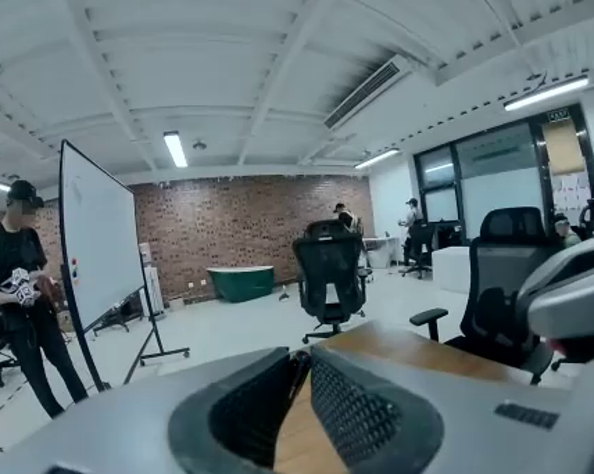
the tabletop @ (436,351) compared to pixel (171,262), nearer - The tabletop @ (436,351)
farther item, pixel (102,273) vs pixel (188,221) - Pixel (188,221)
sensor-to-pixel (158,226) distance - 3.92 m
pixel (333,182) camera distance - 5.78 m
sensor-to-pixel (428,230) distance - 4.19 m
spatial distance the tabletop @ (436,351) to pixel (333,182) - 5.61 m
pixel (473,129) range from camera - 3.64 m
